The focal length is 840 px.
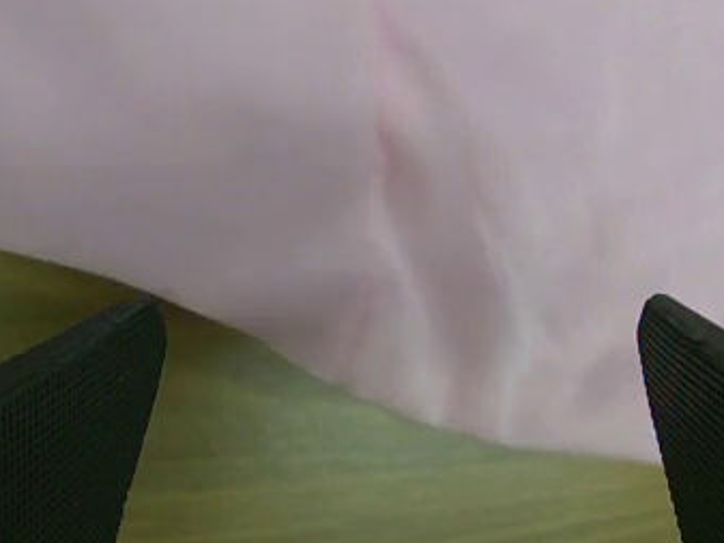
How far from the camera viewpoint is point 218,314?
20.0 cm

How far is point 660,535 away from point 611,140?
0.121 m

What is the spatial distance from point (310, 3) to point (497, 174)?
2.55 inches

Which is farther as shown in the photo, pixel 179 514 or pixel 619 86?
pixel 619 86

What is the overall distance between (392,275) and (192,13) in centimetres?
7.8

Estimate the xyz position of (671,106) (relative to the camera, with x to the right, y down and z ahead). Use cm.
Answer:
(8.9, -4.7, 23.2)

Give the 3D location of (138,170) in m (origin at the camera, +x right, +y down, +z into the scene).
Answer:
(-0.049, -0.023, 0.190)

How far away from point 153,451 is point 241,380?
2.5 centimetres

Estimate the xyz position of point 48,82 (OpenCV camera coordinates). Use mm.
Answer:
(-66, -40, 182)

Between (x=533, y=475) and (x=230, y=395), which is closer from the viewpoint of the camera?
(x=230, y=395)

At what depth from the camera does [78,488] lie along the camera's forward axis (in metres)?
0.121

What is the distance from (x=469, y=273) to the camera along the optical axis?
21.9 centimetres

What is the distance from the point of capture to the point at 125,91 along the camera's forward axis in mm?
186

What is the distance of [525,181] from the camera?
0.220 meters

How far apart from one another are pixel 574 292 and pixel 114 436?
0.138 meters

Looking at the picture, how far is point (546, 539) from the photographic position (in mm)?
240

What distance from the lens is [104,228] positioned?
190mm

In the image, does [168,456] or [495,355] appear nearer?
[168,456]

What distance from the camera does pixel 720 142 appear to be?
239 millimetres

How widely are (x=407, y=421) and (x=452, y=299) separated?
0.034 metres

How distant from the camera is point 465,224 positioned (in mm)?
217
